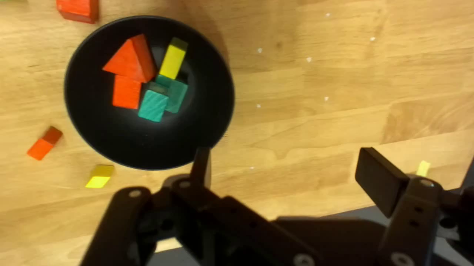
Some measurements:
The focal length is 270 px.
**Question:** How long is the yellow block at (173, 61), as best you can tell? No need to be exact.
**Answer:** Maybe 0.04 meters.

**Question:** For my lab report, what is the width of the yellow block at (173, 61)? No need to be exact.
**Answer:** Around 0.02 meters, I'd say.

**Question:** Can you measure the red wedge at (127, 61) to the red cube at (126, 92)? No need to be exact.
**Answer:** Looks like 0.04 meters.

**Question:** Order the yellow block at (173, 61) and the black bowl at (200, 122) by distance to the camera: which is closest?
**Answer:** the yellow block

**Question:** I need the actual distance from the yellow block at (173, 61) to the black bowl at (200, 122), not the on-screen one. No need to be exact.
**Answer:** I'd say 0.09 meters.

